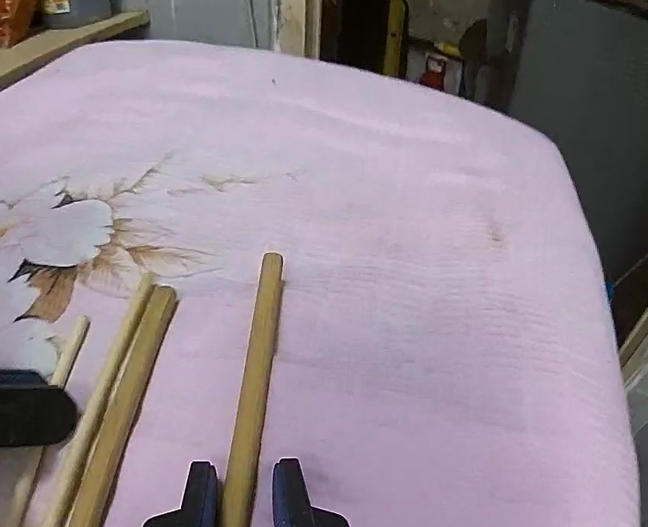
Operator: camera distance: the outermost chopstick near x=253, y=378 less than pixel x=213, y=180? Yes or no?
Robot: yes
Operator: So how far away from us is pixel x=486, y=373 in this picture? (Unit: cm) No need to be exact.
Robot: 15
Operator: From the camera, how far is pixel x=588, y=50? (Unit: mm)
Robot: 781
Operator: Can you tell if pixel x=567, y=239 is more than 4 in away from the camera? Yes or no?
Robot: yes
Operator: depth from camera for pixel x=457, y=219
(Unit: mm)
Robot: 221
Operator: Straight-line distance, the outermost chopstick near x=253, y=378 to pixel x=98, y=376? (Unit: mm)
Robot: 53
